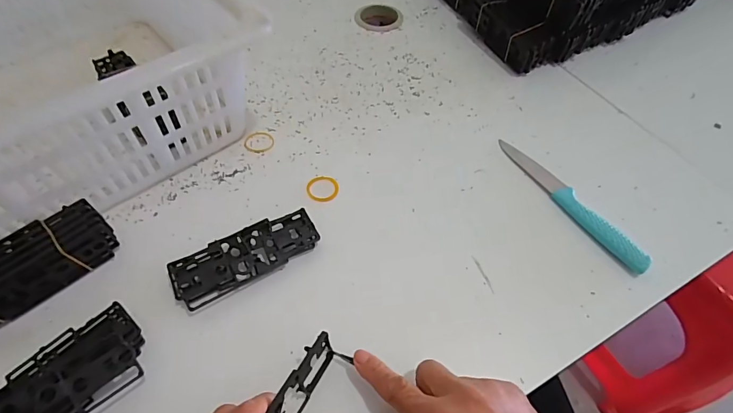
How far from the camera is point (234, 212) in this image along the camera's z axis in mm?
397

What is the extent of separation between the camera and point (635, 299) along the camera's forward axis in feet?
1.144

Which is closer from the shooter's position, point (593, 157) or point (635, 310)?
point (635, 310)

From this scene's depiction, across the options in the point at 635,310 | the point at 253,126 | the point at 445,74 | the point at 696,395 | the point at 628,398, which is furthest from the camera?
the point at 628,398

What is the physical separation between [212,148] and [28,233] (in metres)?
0.172

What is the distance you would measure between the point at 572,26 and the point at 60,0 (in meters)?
0.654

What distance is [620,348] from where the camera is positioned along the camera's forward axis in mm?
1138

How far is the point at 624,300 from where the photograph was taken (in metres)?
0.349

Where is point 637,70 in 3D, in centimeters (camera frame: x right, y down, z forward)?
(35.7, -17.9, 53.7)

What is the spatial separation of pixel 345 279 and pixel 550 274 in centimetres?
18.2

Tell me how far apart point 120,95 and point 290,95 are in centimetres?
21.4

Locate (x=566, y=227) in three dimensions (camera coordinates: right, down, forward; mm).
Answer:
(189, 20, 386)

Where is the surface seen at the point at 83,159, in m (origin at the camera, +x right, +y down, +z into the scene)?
(-0.234, -0.039, 0.338)

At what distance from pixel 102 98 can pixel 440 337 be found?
0.323 m

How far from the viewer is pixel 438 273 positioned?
1.196 ft

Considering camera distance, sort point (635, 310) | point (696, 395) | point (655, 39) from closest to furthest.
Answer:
point (635, 310) → point (655, 39) → point (696, 395)

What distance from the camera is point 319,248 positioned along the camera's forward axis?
0.373 metres

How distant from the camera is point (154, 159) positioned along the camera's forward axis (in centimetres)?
38.8

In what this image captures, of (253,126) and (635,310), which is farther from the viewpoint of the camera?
(253,126)

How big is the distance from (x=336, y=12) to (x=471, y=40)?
205 millimetres

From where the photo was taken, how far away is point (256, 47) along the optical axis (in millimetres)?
552

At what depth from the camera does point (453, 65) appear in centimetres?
53.3
